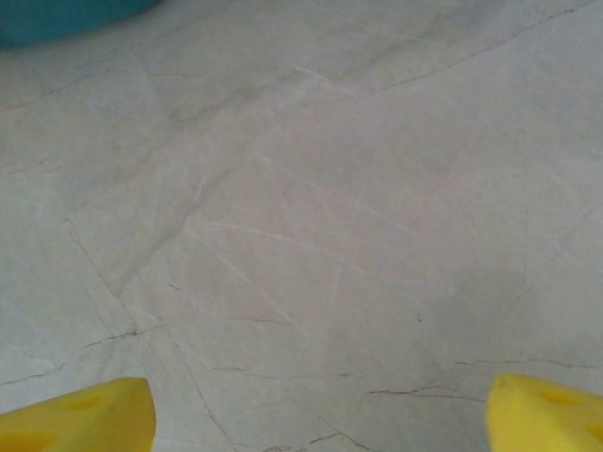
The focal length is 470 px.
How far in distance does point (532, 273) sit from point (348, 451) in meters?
0.08

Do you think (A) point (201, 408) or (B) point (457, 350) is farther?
(A) point (201, 408)

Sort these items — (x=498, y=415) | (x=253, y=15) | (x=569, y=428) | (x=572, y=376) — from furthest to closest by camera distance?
1. (x=253, y=15)
2. (x=572, y=376)
3. (x=498, y=415)
4. (x=569, y=428)

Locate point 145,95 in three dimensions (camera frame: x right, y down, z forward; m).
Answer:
(-0.063, -0.053, 0.190)

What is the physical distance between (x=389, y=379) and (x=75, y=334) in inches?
4.78

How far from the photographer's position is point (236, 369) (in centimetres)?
15.9

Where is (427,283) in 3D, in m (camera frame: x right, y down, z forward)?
(0.038, 0.017, 0.142)

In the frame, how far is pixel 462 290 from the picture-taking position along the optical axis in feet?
0.45

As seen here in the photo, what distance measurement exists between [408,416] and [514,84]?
0.10 m

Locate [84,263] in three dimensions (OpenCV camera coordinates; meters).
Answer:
(-0.085, 0.015, 0.188)

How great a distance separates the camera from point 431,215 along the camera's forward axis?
5.70 inches

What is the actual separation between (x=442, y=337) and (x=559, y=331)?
1.23 inches

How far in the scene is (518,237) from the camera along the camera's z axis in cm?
13.5

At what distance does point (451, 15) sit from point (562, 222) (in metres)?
0.07

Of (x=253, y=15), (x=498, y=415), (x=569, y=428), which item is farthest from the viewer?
(x=253, y=15)

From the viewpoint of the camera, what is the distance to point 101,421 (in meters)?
0.07

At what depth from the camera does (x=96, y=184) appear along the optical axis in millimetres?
192

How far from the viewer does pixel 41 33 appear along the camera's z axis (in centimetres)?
19.3

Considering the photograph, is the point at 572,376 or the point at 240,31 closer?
the point at 572,376

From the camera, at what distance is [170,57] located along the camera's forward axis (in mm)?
189

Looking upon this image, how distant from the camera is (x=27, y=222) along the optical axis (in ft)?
0.66

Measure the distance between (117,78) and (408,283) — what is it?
5.71 inches

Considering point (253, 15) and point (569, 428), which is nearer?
point (569, 428)
